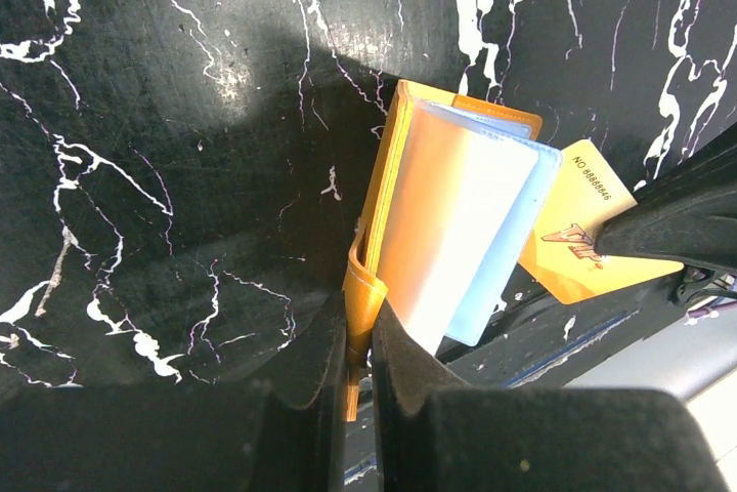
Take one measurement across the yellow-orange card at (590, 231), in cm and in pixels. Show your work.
Physical span ≈ 5.3 cm
Edge pixels: (532, 274), (634, 200)
Apparent span = √((634 − 532)² + (274 − 200)²) = 126 px
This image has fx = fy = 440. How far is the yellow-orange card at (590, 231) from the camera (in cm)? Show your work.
Distance from the camera = focal length × physical span / apparent span = 440 × 5.3 / 126 = 18.5 cm
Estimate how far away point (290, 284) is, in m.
0.20
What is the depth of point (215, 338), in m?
0.20
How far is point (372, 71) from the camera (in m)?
0.17
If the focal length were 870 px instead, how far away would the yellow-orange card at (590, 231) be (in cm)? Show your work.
Distance from the camera = focal length × physical span / apparent span = 870 × 5.3 / 126 = 36.6 cm
